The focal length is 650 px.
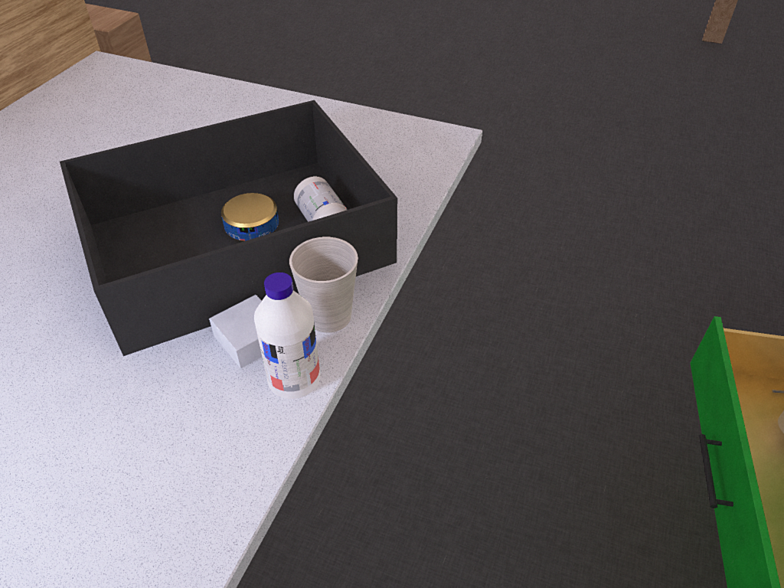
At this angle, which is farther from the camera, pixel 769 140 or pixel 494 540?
pixel 769 140

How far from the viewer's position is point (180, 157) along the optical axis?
103.1 centimetres

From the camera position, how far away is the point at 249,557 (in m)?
0.69

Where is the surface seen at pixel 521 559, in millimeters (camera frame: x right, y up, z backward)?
(271, -555, -1369)

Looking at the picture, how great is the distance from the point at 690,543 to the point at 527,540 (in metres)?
0.35

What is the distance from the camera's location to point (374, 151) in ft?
3.90

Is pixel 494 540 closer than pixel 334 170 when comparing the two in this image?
No

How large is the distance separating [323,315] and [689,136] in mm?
2182

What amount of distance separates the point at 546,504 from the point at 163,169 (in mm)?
1056

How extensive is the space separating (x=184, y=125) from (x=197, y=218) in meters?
0.30

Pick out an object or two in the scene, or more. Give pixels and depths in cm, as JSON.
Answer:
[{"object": "cup", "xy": [326, 267], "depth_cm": 88.3}, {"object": "can", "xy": [249, 216], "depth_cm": 99.6}]

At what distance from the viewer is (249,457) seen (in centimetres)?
74.7

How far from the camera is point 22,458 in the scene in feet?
2.44

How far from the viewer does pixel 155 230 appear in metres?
1.03

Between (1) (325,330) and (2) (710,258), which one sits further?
(2) (710,258)

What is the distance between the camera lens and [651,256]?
204.1 cm

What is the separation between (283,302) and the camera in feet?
2.34

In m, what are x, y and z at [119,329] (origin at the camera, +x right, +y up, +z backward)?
(-0.341, -0.045, -0.820)
